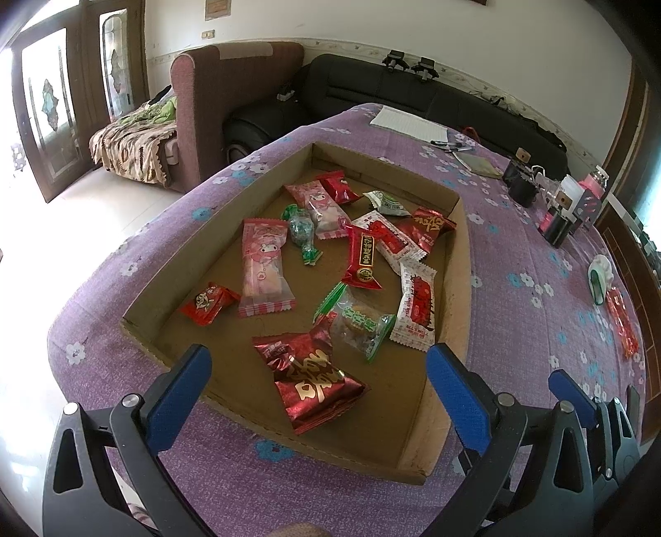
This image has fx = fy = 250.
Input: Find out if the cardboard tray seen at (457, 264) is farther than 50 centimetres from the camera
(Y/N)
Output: N
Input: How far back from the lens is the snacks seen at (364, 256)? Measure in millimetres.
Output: About 198 millimetres.
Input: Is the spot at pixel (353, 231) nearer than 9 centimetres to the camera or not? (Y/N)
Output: N
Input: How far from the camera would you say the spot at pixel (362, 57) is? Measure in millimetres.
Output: Roughly 1207 millimetres.
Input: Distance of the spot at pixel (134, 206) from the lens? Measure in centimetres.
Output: Close to 131.8 centimetres.
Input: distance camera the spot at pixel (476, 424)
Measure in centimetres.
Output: Roughly 6.1 centimetres from the viewpoint.
